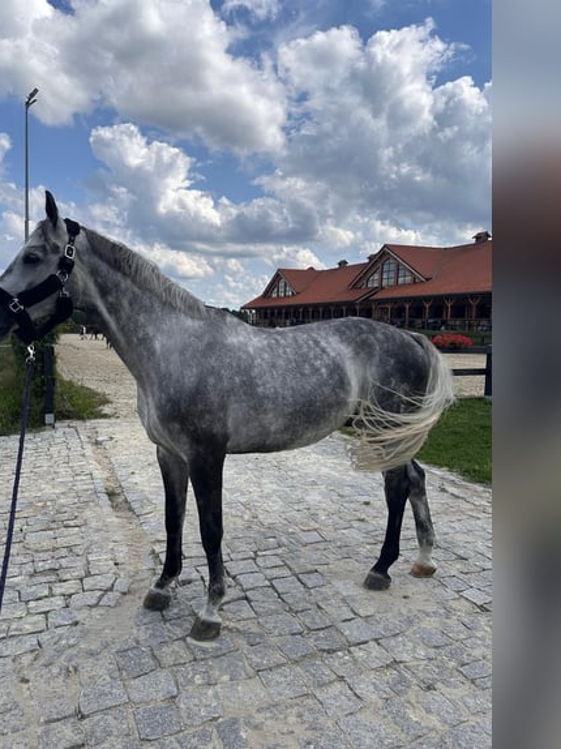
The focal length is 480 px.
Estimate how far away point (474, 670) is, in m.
2.582
